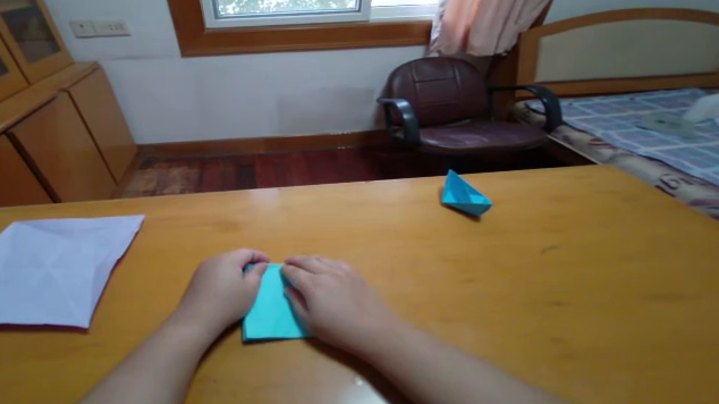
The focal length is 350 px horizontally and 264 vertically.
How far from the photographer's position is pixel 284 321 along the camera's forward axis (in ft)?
1.333

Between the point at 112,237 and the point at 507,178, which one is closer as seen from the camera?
the point at 112,237

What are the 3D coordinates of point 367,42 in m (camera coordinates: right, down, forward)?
(0.051, -1.007, 1.600)

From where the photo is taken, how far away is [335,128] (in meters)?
1.887

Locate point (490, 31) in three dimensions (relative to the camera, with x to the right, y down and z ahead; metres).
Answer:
(0.560, -0.974, 1.541)

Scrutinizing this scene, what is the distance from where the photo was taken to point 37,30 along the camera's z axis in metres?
1.082

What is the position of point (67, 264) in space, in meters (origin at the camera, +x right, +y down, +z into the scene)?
(-0.385, 0.117, 0.425)

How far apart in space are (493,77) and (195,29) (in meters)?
1.459

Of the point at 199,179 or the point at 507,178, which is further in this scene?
the point at 199,179

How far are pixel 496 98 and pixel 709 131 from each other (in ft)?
2.302

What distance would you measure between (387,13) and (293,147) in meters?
0.987

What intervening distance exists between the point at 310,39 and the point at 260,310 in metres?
1.636

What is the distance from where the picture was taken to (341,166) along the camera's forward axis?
6.313ft

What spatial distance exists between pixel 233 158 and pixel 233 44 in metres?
0.776

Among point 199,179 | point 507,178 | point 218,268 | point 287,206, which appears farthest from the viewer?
point 199,179

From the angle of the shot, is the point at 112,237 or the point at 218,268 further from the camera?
the point at 112,237

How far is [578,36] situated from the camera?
67.55 inches

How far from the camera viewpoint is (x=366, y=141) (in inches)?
79.02

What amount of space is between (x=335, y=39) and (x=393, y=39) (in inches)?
10.82

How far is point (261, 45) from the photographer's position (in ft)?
4.926

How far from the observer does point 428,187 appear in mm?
645

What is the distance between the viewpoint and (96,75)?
1.233 meters

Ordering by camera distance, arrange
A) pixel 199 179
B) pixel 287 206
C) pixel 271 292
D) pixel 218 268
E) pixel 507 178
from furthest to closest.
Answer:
1. pixel 199 179
2. pixel 507 178
3. pixel 287 206
4. pixel 271 292
5. pixel 218 268
